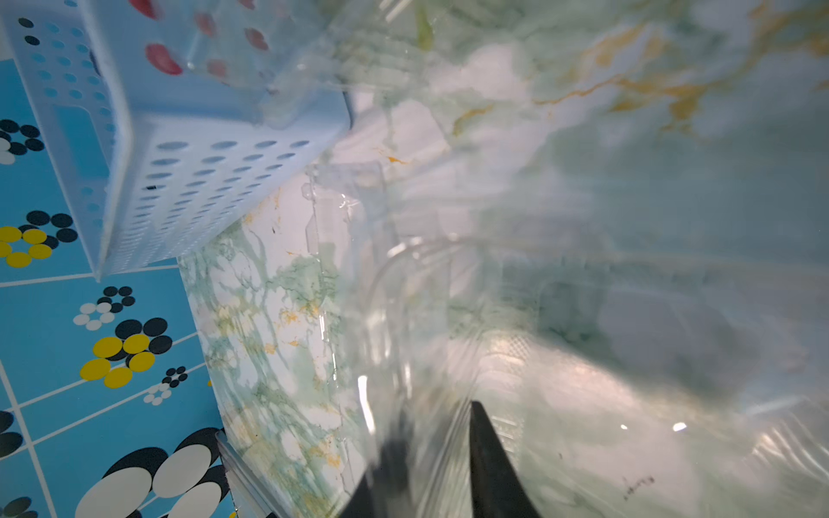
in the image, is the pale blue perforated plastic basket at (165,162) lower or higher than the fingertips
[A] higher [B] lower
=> [A] higher
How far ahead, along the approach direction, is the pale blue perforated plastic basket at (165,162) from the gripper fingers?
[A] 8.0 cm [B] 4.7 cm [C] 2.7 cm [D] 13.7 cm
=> [B] 4.7 cm
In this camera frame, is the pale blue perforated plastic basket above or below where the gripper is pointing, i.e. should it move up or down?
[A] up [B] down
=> [A] up
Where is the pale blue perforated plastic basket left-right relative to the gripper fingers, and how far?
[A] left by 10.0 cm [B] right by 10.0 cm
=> [A] left by 10.0 cm
